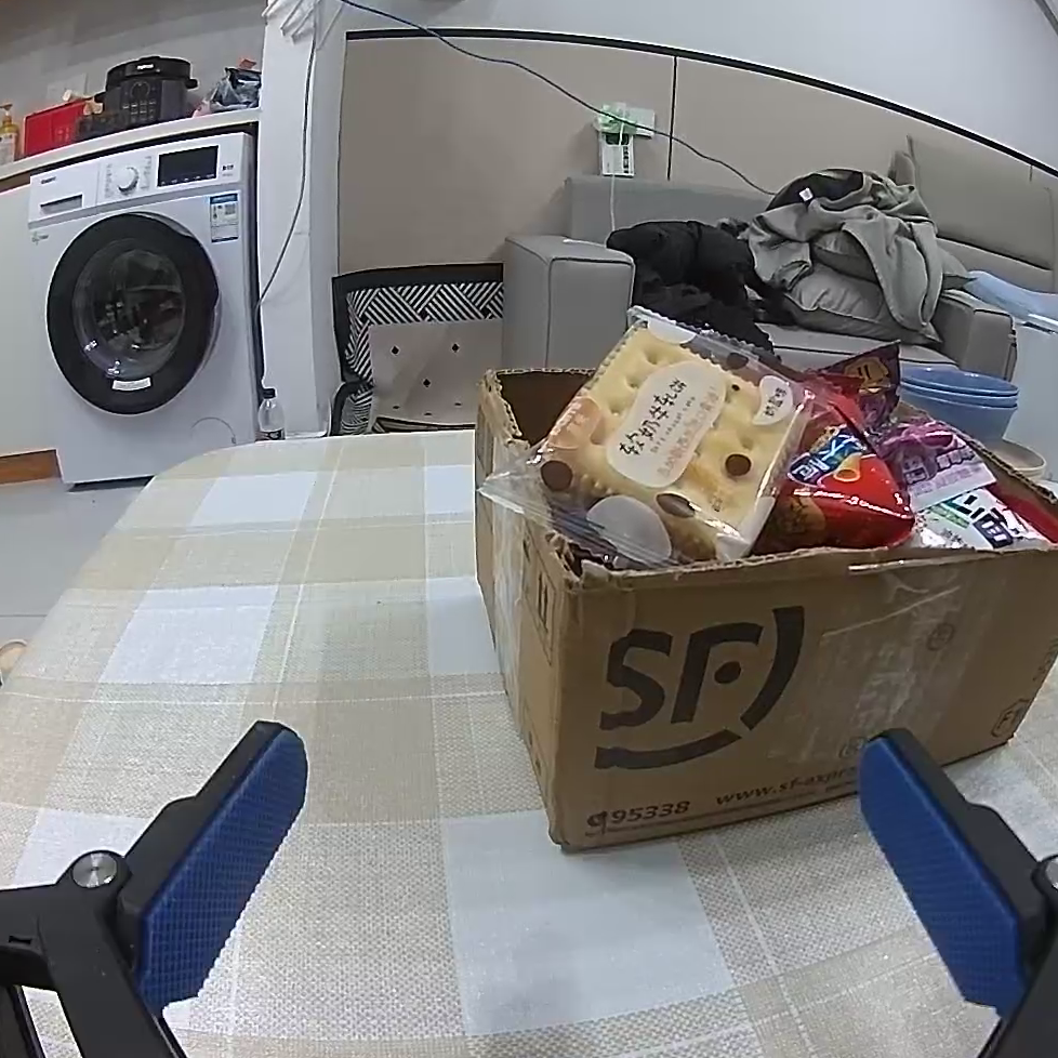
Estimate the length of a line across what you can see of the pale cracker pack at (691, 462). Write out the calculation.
Real span ~ 7.6 cm
Endpoints: (572, 397), (772, 507)
Span in the image = sqrt((772 - 572)**2 + (507 - 397)**2) = 228 px
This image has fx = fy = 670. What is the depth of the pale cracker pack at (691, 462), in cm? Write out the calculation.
Distance = focal length * real span / span in the image = 670 * 7.6 / 228 = 22.3 cm
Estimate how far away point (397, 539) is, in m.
0.48
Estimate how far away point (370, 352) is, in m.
2.73
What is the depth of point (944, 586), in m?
0.21
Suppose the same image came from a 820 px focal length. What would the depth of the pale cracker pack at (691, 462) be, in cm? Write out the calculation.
Distance = focal length * real span / span in the image = 820 * 7.6 / 228 = 27.3 cm
